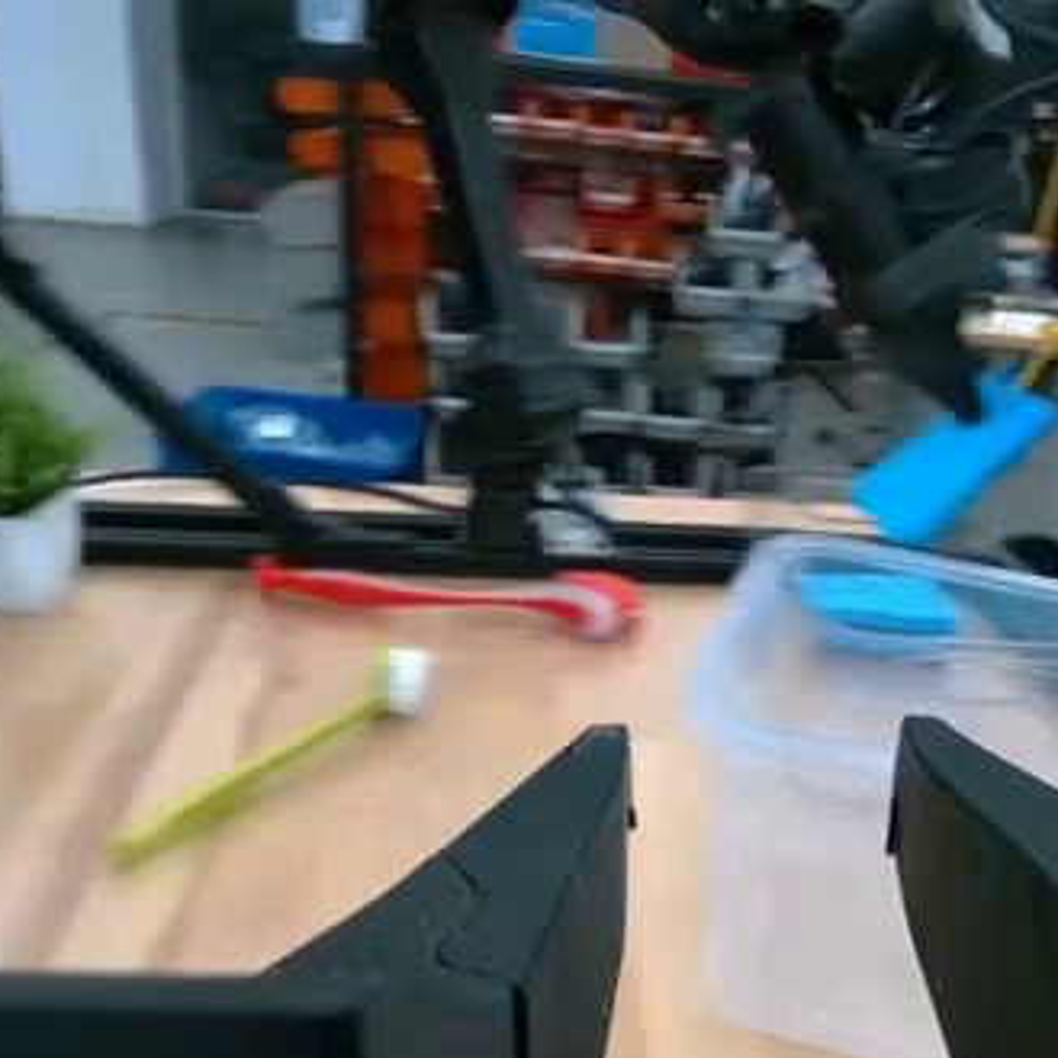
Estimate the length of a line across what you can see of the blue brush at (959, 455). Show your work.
Actual size ≈ 11.7 cm
Endpoints: (876, 526), (1033, 393)
Size in pixels = √((1033 − 876)² + (526 − 393)²) = 206 px
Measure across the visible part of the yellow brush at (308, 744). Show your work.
Actual size ≈ 18.9 cm
Endpoints: (124, 870), (430, 662)
Size in pixels = √((430 − 124)² + (870 − 662)²) = 370 px
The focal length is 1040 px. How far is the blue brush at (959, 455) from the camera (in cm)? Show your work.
Depth = focal length × actual size / size in pixels = 1040 × 11.7 / 206 = 59.1 cm
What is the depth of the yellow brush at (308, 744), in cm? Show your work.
Depth = focal length × actual size / size in pixels = 1040 × 18.9 / 370 = 53.1 cm
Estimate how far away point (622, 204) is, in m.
2.274
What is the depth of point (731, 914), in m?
0.392
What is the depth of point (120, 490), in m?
0.816
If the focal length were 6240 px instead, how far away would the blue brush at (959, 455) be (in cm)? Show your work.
Depth = focal length × actual size / size in pixels = 6240 × 11.7 / 206 = 354.4 cm
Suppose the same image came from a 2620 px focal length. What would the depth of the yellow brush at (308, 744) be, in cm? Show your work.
Depth = focal length × actual size / size in pixels = 2620 × 18.9 / 370 = 133.8 cm
